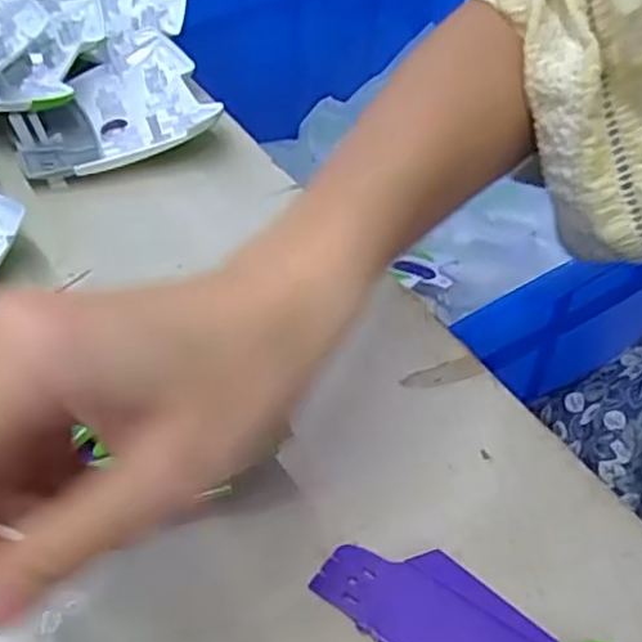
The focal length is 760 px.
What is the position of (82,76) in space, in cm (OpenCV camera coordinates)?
(-13.8, -14.0, 44.0)

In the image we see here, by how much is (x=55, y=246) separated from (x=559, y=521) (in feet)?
0.832

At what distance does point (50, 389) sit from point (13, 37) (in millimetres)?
310

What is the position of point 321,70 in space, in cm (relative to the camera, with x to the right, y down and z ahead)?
(-0.3, -26.2, 83.5)

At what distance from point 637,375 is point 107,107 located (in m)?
0.315

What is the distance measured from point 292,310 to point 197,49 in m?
0.613

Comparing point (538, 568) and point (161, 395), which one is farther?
point (538, 568)

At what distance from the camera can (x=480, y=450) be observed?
0.297 meters

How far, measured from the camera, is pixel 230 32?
0.755 metres

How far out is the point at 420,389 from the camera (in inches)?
12.44

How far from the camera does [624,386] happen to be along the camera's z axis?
1.306 ft

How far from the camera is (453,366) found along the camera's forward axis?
32.4cm

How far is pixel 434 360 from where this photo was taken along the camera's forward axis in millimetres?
326

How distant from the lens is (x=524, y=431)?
0.304m

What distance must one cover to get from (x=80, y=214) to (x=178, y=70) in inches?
4.56

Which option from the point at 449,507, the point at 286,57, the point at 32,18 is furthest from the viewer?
the point at 286,57

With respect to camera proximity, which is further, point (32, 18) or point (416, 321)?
point (32, 18)

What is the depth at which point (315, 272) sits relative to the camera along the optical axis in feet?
0.717

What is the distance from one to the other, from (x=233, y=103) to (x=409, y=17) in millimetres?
212

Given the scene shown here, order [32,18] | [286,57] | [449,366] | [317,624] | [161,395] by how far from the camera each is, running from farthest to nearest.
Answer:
[286,57] > [32,18] > [449,366] > [317,624] > [161,395]

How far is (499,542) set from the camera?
0.271 meters

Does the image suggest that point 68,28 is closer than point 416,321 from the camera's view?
No

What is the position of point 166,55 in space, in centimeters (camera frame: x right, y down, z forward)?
(-9.0, -15.2, 44.8)
